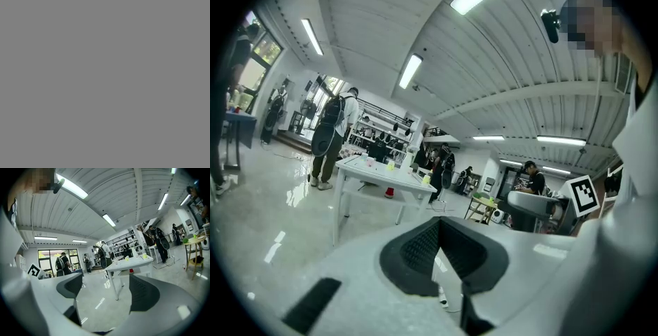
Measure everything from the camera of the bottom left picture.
Query: Which sits in front relative to the camera, the surface at (103, 219) or the surface at (92, 290)?
Result: surface at (92, 290)
Query: How far is the yellow cup @ (144, 256) away from the table @ (131, 262) in metres? Digits only.
Result: 0.24
Query: Check if the table @ (131, 262) is closer to camera than the yellow cup @ (144, 256).
Result: no
Query: What's the depth to the surface at (130, 207) in metres? Digits only.
Result: 1.91
Query: How far from the camera would you say the surface at (148, 244) is in metres? Digits only.
Result: 4.90
Query: How long would a straight line from the surface at (130, 207) to the surface at (103, 219) be in metres? Digits only.
Result: 1.57
Query: Does the surface at (70, 216) or the surface at (139, 222) sit farther from the camera?
Result: surface at (139, 222)
Query: What's the distance from my viewpoint to the surface at (115, 285) in metres? Digits only.
Result: 1.42
